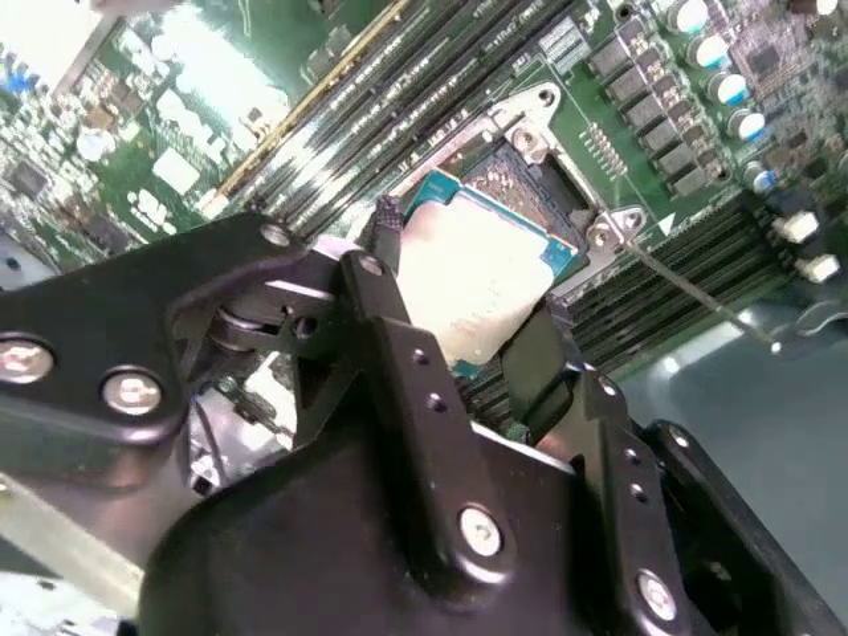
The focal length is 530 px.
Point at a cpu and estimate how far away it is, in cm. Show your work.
Pixel: (477, 298)
Endpoints: (405, 219), (525, 319)
Size in pixels = √((525 − 405)² + (319 − 219)²) = 156 px
Actual size ≈ 4.4 cm
Depth = focal length × actual size ÷ size in pixels = 530 × 4.4 ÷ 156 = 14.9 cm
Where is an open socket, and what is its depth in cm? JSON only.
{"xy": [530, 174], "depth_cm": 18.2}
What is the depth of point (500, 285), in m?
0.143
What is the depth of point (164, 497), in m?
0.062
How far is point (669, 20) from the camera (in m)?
0.157
